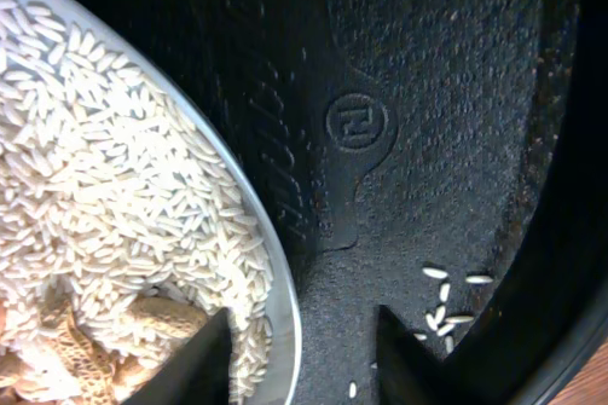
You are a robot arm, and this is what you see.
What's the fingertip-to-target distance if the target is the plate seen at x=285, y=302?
1.6 cm
